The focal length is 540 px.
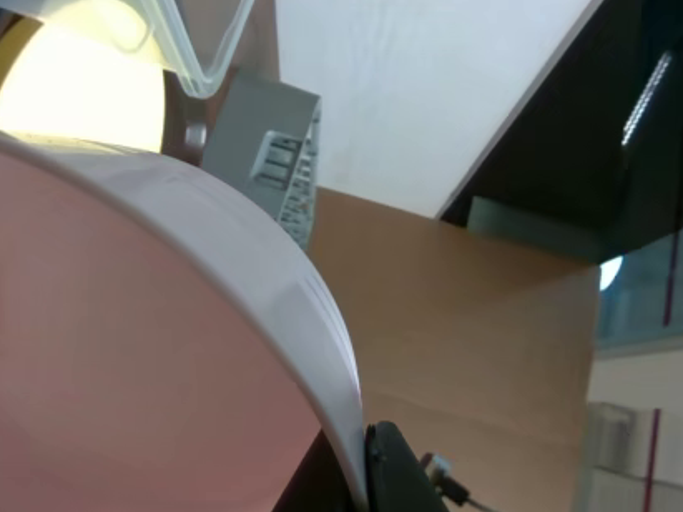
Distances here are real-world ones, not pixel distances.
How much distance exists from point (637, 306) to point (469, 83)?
6.653 ft

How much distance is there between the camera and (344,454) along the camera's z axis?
70mm

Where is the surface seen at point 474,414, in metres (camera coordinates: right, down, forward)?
(0.278, 0.332, 1.121)

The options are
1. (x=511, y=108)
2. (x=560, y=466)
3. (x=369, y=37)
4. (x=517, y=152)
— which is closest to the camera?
(x=369, y=37)

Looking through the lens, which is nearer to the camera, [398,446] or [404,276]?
[398,446]

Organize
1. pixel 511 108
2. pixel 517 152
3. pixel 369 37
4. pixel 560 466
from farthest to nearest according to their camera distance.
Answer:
pixel 560 466, pixel 517 152, pixel 511 108, pixel 369 37

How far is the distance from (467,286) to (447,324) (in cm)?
9.8

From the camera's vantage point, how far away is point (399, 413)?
111.3cm

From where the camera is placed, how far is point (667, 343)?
2.162m

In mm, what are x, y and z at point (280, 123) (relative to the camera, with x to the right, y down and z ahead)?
(-68, -147, 602)

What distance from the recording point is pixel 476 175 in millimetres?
1034

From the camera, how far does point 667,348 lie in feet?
7.090

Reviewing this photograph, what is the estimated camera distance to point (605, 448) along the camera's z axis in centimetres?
239.2

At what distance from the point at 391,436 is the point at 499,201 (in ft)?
3.673

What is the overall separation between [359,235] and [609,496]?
6.393 ft

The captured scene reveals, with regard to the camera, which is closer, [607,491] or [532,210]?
[532,210]

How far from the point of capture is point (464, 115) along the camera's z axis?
83.7cm

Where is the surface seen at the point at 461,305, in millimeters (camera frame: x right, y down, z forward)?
(263, 107, 1180)

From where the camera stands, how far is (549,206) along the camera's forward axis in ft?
3.633

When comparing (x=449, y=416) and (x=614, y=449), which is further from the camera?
(x=614, y=449)

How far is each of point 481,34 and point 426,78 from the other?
0.423 ft

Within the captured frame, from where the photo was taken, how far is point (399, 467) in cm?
7.3

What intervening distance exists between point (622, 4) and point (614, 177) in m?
0.429
